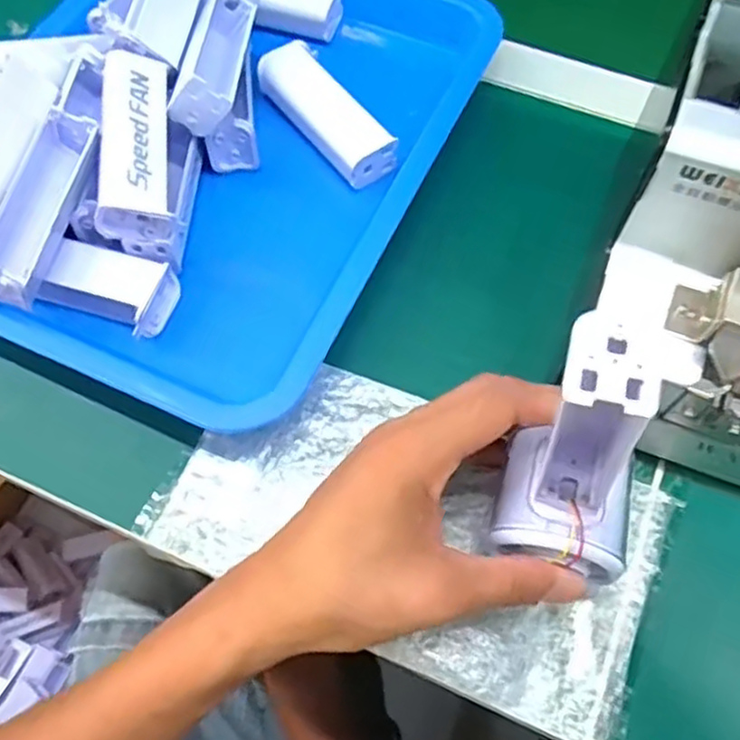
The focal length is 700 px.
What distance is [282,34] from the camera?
1.489ft

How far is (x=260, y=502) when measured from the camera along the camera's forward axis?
335 millimetres

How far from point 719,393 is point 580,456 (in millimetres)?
62

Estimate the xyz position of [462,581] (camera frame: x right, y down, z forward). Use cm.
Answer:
(3.6, 8.2, 27.2)

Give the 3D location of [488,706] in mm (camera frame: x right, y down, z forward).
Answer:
(50, 143, 299)

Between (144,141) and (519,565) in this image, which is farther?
(144,141)

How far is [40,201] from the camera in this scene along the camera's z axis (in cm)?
37.0

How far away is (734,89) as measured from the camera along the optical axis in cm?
32.1

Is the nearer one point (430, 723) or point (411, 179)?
point (411, 179)

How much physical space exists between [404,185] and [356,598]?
8.79 inches

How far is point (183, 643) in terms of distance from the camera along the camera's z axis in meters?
0.273

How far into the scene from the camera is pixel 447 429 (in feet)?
0.906

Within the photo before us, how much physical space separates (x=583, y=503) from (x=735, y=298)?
0.100 m

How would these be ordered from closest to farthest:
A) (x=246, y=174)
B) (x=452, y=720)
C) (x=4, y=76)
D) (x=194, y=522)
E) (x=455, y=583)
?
(x=455, y=583) < (x=194, y=522) < (x=4, y=76) < (x=246, y=174) < (x=452, y=720)

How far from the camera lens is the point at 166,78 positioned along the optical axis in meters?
0.386

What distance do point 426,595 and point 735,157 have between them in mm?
198

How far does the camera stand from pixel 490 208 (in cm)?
45.9

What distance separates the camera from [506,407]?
28.0cm

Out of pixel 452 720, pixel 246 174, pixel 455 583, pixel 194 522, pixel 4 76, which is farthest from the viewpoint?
pixel 452 720

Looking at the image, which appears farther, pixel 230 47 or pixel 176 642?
pixel 230 47

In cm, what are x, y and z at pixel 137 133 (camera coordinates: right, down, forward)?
(-12.0, -12.2, 36.4)

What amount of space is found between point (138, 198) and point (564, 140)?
0.274 m

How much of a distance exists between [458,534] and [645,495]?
0.311 feet
